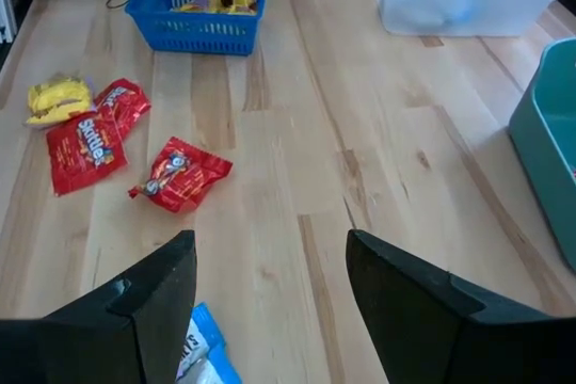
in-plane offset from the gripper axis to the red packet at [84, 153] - 0.167 m left, 0.027 m down
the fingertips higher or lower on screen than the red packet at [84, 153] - lower
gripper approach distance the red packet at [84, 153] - 0.225 m
